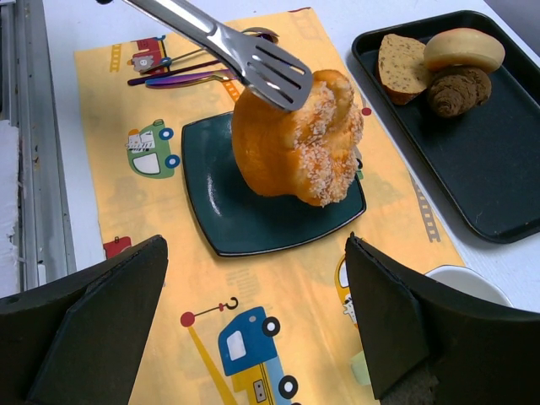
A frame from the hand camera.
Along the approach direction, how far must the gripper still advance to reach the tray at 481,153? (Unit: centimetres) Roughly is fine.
For the fingertips to be even with the tray at 481,153, the arm must advance 24 centimetres.
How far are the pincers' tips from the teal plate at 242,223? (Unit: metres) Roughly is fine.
The distance separating the teal plate at 242,223 from the fingertips is 0.20 metres.
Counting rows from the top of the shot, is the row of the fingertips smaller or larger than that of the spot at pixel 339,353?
The row number is smaller for the fingertips.
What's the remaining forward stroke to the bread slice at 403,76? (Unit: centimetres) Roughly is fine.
The along-axis distance from the fingertips to the bread slice at 403,76 works out to 34 centimetres.
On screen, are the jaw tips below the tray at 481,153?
Yes.
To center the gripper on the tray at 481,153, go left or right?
Relative to my fingers, the tray at 481,153 is on my right.
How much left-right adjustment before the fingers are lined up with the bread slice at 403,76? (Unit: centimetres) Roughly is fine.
With respect to the gripper tips, the lateral displacement of the bread slice at 403,76 is 18 centimetres right.
